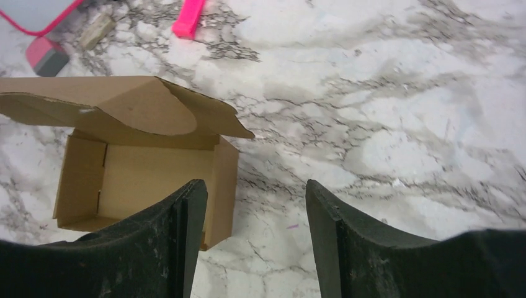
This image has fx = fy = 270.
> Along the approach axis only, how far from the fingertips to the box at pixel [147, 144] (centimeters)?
13 cm.
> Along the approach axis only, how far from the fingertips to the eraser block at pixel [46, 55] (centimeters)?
25 cm.
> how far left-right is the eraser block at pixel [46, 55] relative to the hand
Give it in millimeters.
Left by 289 mm.
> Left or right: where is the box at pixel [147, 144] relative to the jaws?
Left.
